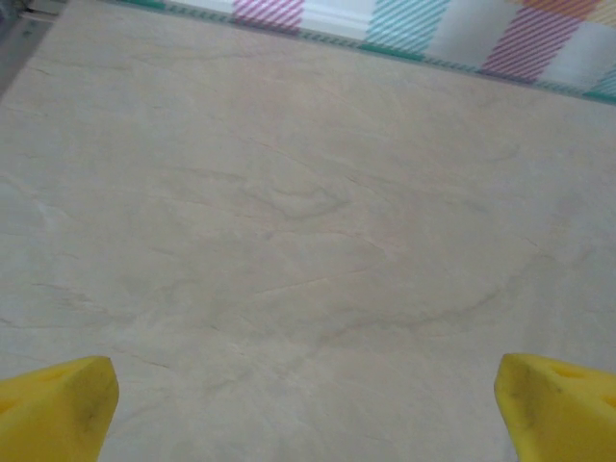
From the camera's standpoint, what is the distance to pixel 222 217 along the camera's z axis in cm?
32.1

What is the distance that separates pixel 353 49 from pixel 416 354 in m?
0.396

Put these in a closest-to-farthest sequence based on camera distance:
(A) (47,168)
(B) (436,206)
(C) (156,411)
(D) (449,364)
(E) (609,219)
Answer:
1. (C) (156,411)
2. (D) (449,364)
3. (A) (47,168)
4. (B) (436,206)
5. (E) (609,219)

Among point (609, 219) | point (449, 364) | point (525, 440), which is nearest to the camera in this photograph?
point (525, 440)

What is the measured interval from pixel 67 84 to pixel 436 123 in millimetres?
392

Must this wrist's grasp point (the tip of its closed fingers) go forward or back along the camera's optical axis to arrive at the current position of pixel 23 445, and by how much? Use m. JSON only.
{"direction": "back", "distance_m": 0.027}

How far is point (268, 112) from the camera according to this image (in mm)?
396

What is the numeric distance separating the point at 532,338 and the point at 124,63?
1.554 ft

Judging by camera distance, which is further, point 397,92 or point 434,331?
point 397,92

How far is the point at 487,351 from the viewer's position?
11.88 inches

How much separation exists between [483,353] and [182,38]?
449mm

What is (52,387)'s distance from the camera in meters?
0.075

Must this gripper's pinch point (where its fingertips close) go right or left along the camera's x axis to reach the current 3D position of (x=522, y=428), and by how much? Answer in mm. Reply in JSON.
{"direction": "right", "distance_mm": 49}

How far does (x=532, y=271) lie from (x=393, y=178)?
157 mm

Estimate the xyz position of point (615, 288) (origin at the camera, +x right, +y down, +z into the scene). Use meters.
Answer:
(0.301, 0.054, 0.359)

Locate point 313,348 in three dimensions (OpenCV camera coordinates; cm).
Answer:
(0.8, 8.6, 27.8)

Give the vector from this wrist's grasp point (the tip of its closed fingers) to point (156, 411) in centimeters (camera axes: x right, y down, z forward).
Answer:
(-9.4, 7.9, 14.6)

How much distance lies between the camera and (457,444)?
26.2cm

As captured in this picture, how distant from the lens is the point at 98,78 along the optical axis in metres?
0.377

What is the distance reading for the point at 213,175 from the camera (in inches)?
13.44

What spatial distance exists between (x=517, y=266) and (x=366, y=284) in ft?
0.505

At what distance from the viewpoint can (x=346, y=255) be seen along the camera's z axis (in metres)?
0.324

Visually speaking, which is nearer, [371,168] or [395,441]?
[395,441]

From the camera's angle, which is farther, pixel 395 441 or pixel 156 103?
pixel 156 103

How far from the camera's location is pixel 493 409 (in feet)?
0.914

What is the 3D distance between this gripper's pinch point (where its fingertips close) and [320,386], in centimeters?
18.8

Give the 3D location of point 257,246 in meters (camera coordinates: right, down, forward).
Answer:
(-0.037, 0.012, 0.313)
